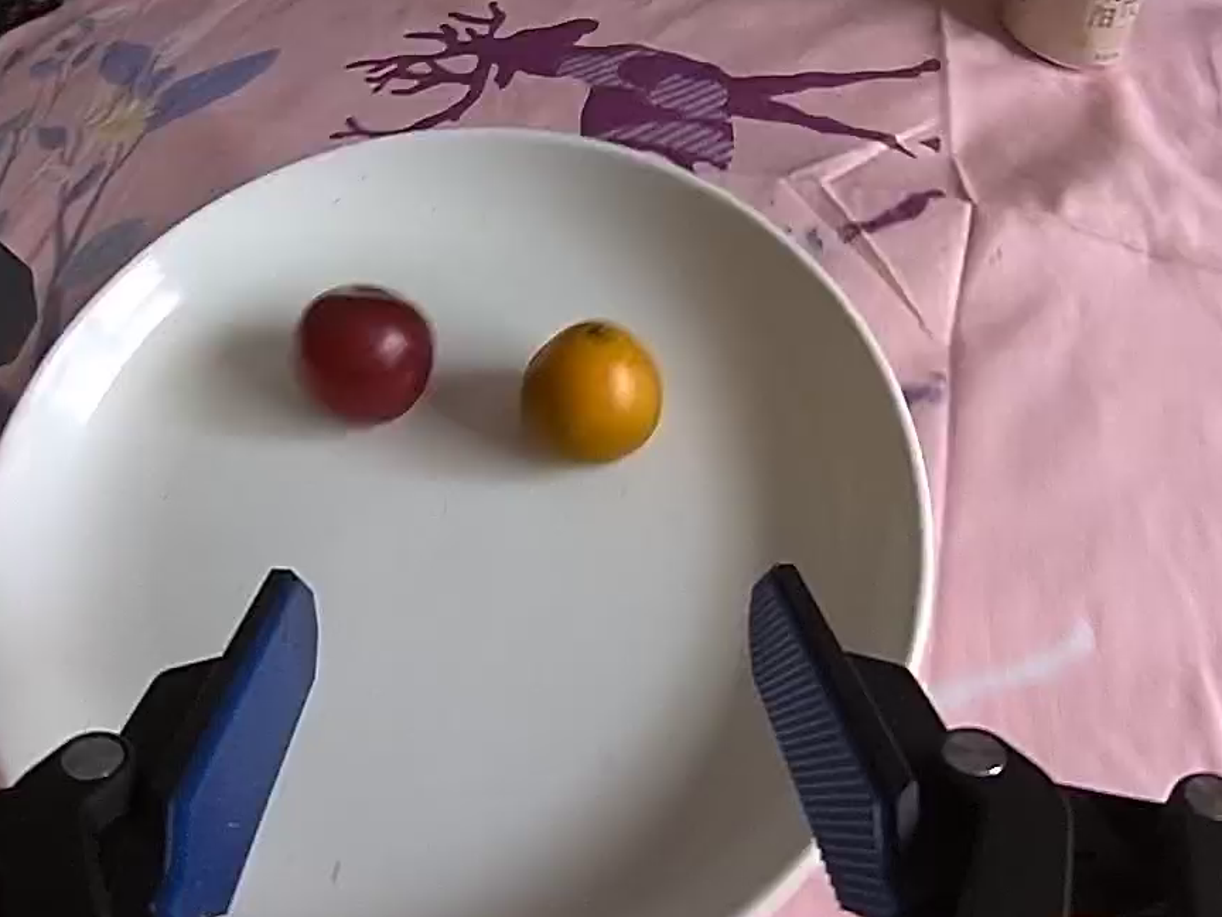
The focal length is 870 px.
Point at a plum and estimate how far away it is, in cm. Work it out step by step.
Location: (362, 353)
Edges: (365, 287), (365, 425)
Apparent size = 425 - 287 = 138 px
Actual size ≈ 3.8 cm
Depth = focal length * actual size / apparent size = 870 * 3.8 / 138 = 24.0 cm
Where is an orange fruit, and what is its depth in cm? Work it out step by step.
Location: (591, 392)
Edges: (521, 393), (664, 393)
Apparent size = 664 - 521 = 143 px
Actual size ≈ 3.7 cm
Depth = focal length * actual size / apparent size = 870 * 3.7 / 143 = 22.5 cm
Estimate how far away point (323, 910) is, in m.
0.173
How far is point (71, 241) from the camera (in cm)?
32.7
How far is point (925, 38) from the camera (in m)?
0.331
